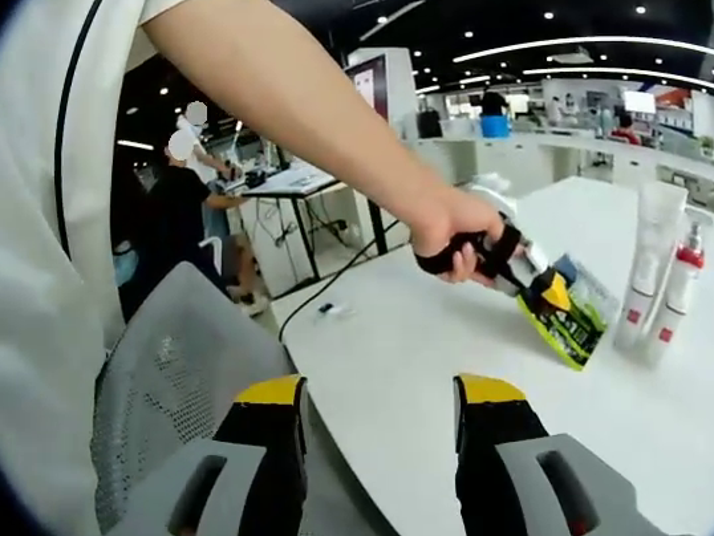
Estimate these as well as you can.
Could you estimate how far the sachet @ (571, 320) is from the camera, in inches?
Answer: 9.6 inches.
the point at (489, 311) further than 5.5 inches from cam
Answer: Yes.
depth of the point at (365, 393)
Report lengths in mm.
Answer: 275 millimetres.
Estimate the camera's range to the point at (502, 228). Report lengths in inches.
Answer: 9.8 inches.
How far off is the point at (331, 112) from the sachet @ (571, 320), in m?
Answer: 0.318 metres.
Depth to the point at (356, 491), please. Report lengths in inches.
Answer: 7.1 inches.
